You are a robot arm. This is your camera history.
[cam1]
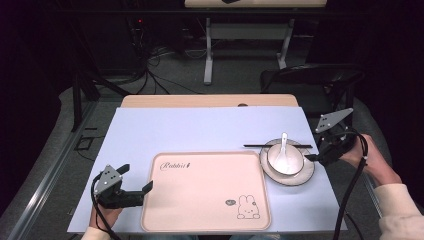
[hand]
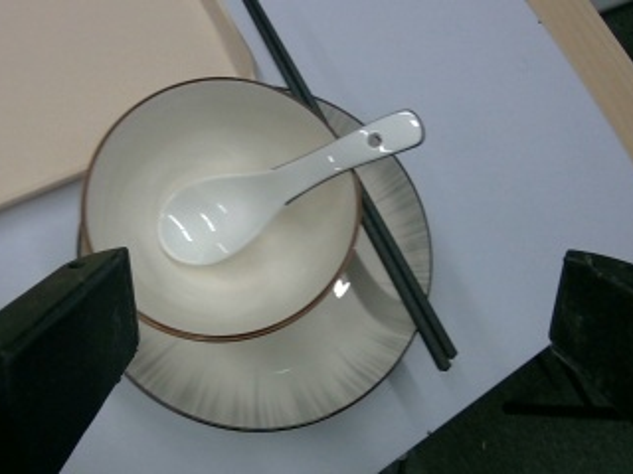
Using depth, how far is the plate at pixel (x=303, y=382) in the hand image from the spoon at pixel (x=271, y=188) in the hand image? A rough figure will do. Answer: The distance from the plate at pixel (x=303, y=382) in the hand image to the spoon at pixel (x=271, y=188) in the hand image is 10 centimeters.
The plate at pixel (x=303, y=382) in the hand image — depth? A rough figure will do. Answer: Along the camera's viewing axis, the plate at pixel (x=303, y=382) in the hand image is 22 centimeters out.
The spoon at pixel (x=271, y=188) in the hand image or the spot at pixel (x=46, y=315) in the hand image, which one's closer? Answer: Between the spoon at pixel (x=271, y=188) in the hand image and the spot at pixel (x=46, y=315) in the hand image, the nearer to the camera turns out to be the spot at pixel (x=46, y=315) in the hand image.
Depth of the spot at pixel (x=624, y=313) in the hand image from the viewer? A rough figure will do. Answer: By my estimate, the spot at pixel (x=624, y=313) in the hand image is 7 centimeters from the camera.
